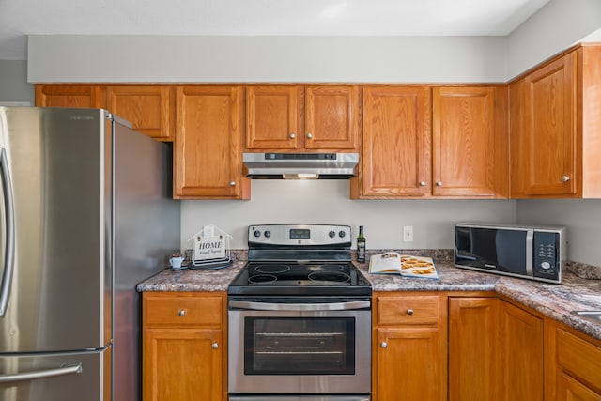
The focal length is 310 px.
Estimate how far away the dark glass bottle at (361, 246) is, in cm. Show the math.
Edge pixels: (361, 225), (360, 263)
True size ≈ 26.8 cm
Size in pixels = √((361 − 360)² + (263 − 225)²) = 38 px
Depth = focal length × true size ÷ size in pixels = 310 × 26.8 ÷ 38 = 218.6 cm
